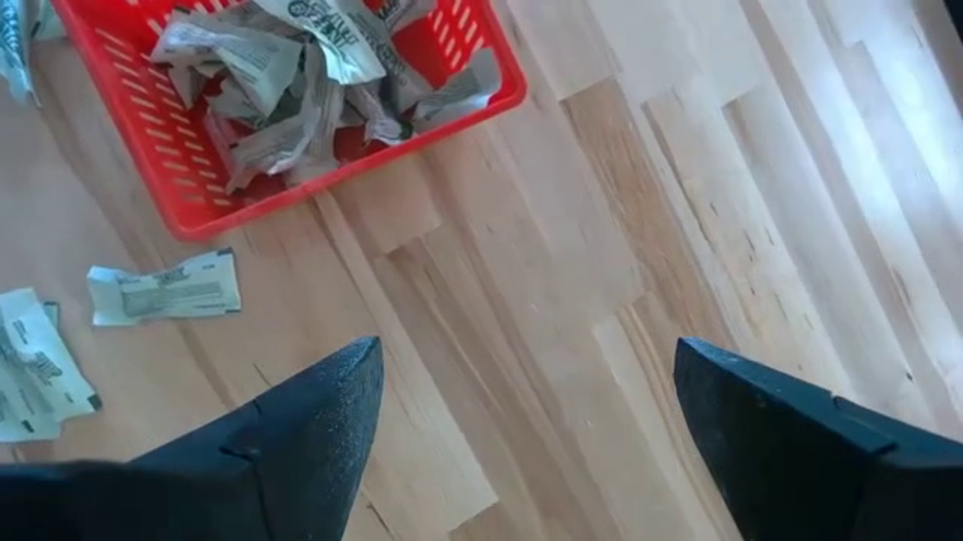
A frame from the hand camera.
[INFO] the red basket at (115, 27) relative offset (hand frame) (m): 0.16 to the left, then 0.08 up, then 0.12 forward
